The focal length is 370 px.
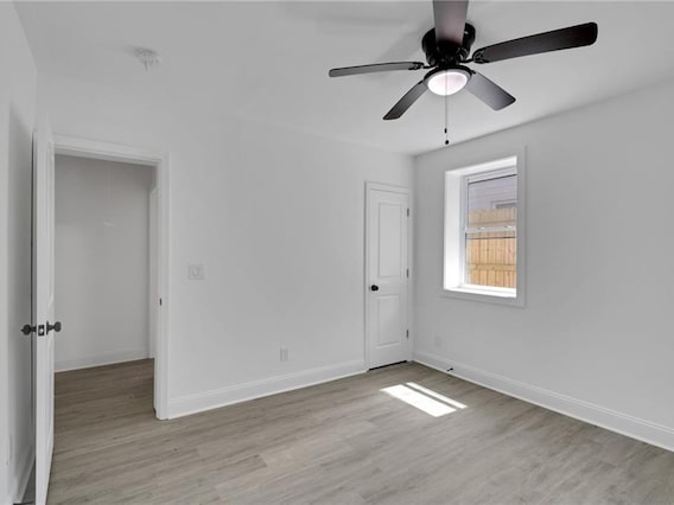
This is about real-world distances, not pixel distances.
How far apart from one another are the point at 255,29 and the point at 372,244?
259cm

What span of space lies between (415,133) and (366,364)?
8.24 ft

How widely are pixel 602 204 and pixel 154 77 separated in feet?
11.2

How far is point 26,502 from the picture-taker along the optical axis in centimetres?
190

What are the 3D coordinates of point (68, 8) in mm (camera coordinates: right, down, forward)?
(-1324, -1201, 1784)

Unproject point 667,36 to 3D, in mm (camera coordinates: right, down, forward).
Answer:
(1792, -1175, 2009)

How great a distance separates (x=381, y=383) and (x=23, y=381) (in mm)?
2861

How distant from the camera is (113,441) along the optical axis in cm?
253

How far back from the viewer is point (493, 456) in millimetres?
2402

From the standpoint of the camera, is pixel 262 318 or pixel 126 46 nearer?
pixel 126 46

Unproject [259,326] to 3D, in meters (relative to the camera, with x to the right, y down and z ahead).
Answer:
(-0.72, 0.68, 3.36)

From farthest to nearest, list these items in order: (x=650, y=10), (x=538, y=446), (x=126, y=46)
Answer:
(x=538, y=446) > (x=126, y=46) > (x=650, y=10)

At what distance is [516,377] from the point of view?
3407 mm

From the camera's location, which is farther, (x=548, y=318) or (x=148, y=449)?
(x=548, y=318)

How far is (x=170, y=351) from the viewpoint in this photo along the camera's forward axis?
291 cm

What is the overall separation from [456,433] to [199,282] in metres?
2.32

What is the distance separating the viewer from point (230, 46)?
6.96 feet

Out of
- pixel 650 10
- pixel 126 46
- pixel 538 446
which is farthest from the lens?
pixel 538 446

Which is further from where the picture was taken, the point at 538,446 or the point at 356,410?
the point at 356,410

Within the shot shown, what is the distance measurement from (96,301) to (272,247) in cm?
244

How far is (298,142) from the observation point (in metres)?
3.59

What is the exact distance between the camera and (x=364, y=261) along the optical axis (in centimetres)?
408

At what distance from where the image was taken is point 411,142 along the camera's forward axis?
3941mm
